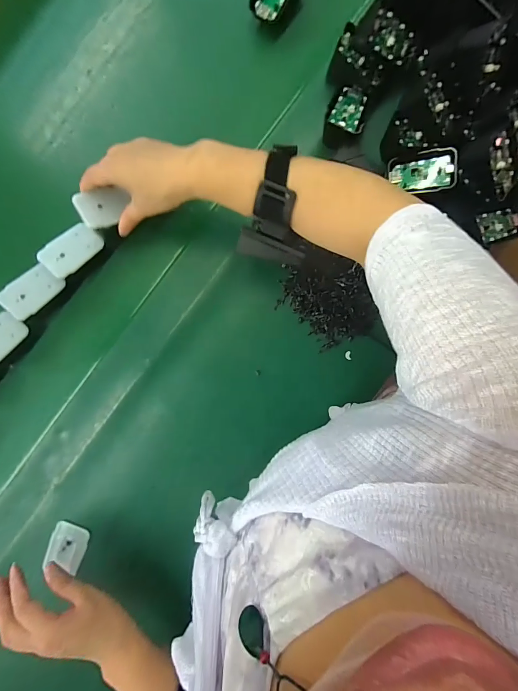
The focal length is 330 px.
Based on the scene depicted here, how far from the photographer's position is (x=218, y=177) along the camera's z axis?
0.972 ft

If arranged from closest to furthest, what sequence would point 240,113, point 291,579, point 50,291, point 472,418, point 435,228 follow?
1. point 472,418
2. point 291,579
3. point 435,228
4. point 50,291
5. point 240,113

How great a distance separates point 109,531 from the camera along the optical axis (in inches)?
16.04

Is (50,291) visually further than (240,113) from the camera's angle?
No

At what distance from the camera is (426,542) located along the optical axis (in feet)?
0.510

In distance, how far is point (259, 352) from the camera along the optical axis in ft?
1.359

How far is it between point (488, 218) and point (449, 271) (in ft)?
0.763

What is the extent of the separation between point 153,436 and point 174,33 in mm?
509

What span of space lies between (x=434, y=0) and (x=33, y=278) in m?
0.566

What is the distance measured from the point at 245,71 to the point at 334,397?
43.7 cm

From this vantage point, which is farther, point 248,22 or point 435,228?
point 248,22

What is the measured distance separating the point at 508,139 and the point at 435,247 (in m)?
0.221

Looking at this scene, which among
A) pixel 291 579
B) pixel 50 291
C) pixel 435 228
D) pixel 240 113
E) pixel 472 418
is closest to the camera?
pixel 472 418

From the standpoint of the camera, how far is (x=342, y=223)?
30.1cm

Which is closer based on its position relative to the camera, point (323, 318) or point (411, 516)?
point (411, 516)

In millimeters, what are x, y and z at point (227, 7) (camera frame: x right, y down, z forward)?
(-40, -424, 419)

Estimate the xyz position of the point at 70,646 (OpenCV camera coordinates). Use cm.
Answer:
(-18.1, 28.8, 32.0)

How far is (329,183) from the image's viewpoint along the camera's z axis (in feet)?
0.935

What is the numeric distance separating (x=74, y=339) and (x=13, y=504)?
218 millimetres

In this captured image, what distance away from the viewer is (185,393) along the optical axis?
1.367 feet

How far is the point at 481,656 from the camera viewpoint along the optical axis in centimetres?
8.0

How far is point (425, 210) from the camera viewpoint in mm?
260

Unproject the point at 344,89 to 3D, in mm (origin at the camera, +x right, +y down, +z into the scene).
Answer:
(98, -293, 382)
